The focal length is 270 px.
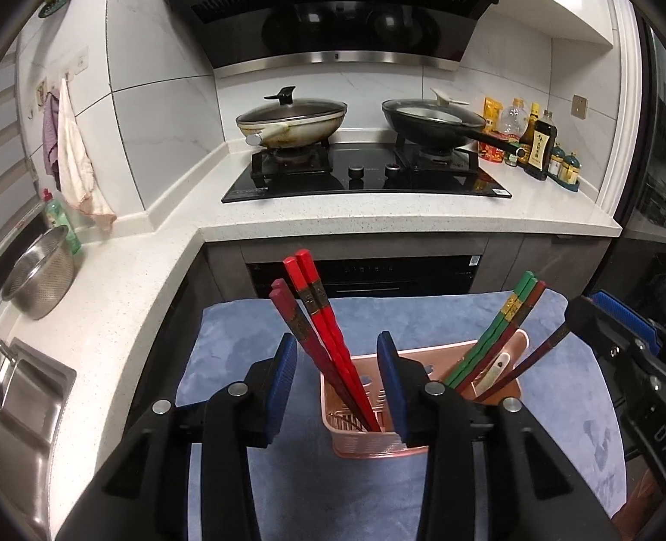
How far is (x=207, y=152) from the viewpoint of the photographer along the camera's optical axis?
796 millimetres

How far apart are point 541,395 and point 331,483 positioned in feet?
1.021

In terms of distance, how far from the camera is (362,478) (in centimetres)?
22.7

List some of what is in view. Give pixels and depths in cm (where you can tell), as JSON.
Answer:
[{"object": "blue towel", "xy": [550, 421]}, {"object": "pink slotted utensil holder", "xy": [370, 442], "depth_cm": 17.7}, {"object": "sink", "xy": [25, 403]}, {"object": "white L-shaped counter", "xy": [378, 214], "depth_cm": 51.8}, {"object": "gas hob", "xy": [365, 175], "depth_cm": 65.7}, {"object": "steel colander", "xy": [38, 274]}]

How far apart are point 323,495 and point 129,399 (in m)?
0.292

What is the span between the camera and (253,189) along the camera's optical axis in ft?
2.050

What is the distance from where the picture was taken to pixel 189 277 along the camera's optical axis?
1.625 feet

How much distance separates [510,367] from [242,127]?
74.3 cm

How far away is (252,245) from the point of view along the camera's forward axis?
22.49 inches

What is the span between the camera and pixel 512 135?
2.576 feet

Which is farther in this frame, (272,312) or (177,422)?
(272,312)

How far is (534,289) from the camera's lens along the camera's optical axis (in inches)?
6.06

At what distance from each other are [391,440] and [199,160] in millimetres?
896

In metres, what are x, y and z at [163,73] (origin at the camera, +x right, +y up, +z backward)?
(-0.456, 0.528, -0.449)

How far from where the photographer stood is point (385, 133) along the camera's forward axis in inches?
35.47

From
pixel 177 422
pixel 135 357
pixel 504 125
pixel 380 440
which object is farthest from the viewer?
pixel 504 125

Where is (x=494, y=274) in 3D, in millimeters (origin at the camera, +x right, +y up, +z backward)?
(455, -12, -646)

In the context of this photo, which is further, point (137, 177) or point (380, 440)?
point (137, 177)
